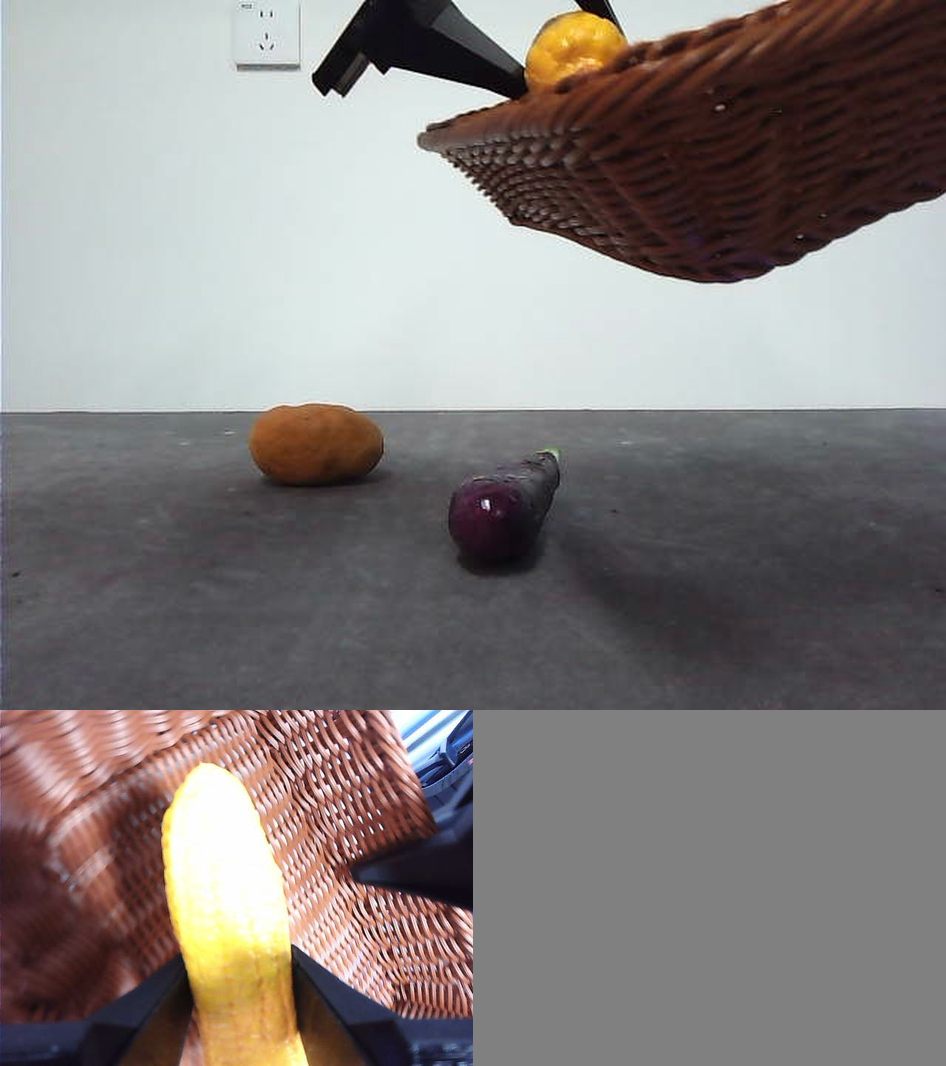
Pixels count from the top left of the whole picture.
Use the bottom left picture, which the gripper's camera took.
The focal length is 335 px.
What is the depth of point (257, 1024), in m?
0.115
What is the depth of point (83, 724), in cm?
14.5
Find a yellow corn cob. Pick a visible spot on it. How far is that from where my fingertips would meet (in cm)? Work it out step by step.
Where the fingertips would meet: pixel (241, 957), depth ≈ 13.3 cm
Yellow corn cob: pixel (225, 910), depth ≈ 10.7 cm
Forward = object depth − fingertip depth = 10.7 − 13.3 = -2.6 cm
Right of the fingertips ≈ -0.5 cm
Down from the fingertips ≈ -2.0 cm
Total distance = √(forward² + right² + down²) = √((-2.6)² + (-0.5)² + (-2.0)²) = 3.3 cm
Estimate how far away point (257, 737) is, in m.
0.185
